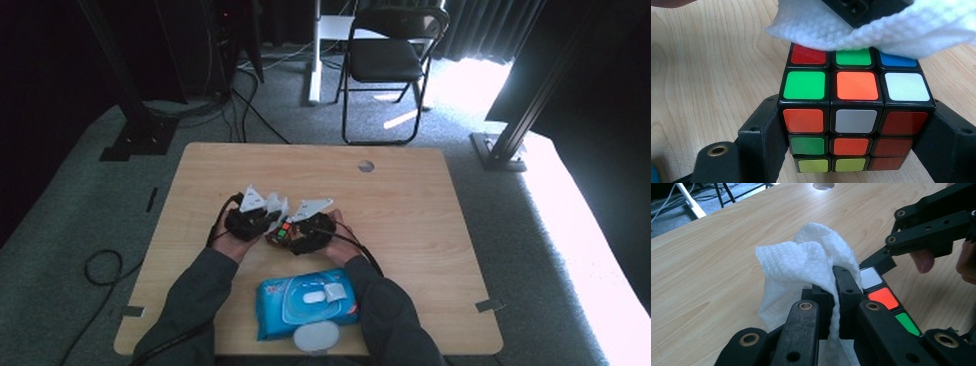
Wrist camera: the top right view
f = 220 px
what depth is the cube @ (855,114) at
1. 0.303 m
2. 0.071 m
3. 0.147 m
2
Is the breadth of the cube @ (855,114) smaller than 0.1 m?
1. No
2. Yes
2
